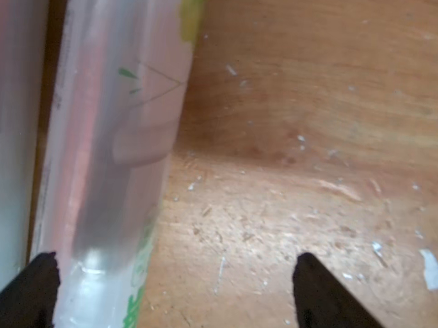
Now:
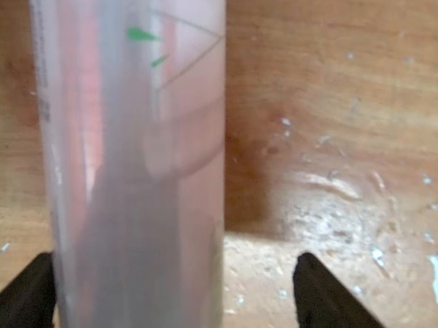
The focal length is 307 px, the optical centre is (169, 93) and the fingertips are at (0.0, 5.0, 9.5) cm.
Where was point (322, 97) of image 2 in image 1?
[329, 119]
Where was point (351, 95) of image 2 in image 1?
[352, 118]
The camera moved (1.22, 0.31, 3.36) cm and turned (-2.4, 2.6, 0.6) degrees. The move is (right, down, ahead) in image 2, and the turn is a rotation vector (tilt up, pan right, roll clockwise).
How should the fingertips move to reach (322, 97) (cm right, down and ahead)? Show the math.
In image 1: (329, 119)
Lens distortion: small, but non-square pixels can throw off triangulation
Depth: about 10.4 cm
Right of the camera = (x - centre x) * depth / focal length = (322 - 169) * 10.4 / 307 = 5.2 cm
Down from the camera = (y - centre y) * depth / focal length = (97 - 93) * 10.4 / 307 = 0.1 cm
From the fingertips = (right, down, depth) - fingertips = (5.2, 0.1, 10.4) - (0.0, 5.0, 9.5) = (5.2, -4.9, 0.9) cm
Between the fingers? no
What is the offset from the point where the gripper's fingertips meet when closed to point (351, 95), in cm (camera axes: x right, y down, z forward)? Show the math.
In image 1: (352, 118)
Lens distortion: small
Corrected for the turn = (352, 118) rotated by (2.4, -2.6, -0.6) degrees = (333, 103)
Shift in x = 333 - 351 = -18 px
Pixels from centre = 333 - 169 = 164 px
Depth = (focal length * move right - pixels from centre * move ahead) / shift = (307 * 1.22 - 164 * 3.36) / (-18) = (374.54 - 551.04) / (-18) = -176.5 / (-18) = 9.8 cm
Right of the camera = (x - centre x) * depth / focal length = (351 - 169) * 9.8 / 307 = 5.8 cm
Down from the camera = (y - centre y) * depth / focal length = (95 - 93) * 9.8 / 307 = 0.1 cm
From the fingertips = (right, down, depth) - fingertips = (5.8, 0.1, 9.8) - (0.0, 5.0, 9.5) = (5.8, -4.9, 0.3) cm
Between the fingers? no
